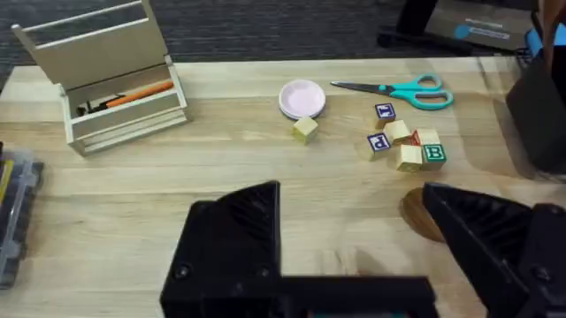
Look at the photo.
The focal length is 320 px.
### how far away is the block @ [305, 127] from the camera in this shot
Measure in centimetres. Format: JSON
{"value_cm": 51.2}

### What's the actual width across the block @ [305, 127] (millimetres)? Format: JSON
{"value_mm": 36}

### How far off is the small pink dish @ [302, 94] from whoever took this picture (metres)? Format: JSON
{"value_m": 0.576}

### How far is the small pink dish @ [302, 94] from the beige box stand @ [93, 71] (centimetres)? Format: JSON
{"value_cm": 35.4}

